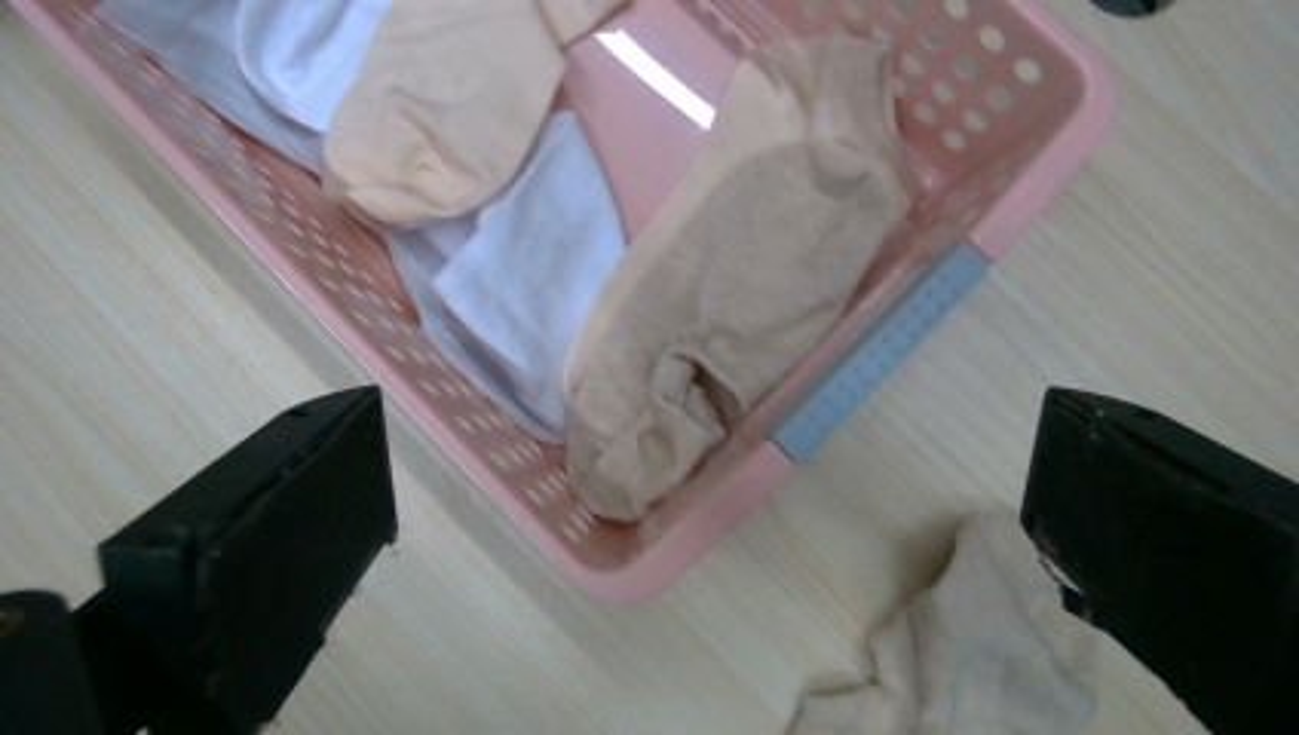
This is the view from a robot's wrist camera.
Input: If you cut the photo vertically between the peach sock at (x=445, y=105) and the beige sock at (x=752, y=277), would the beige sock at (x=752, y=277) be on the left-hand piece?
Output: no
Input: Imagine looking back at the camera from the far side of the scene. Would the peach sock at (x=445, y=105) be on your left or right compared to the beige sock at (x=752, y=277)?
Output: right
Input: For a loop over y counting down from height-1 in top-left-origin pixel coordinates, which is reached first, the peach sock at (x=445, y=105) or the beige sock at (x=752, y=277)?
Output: the beige sock
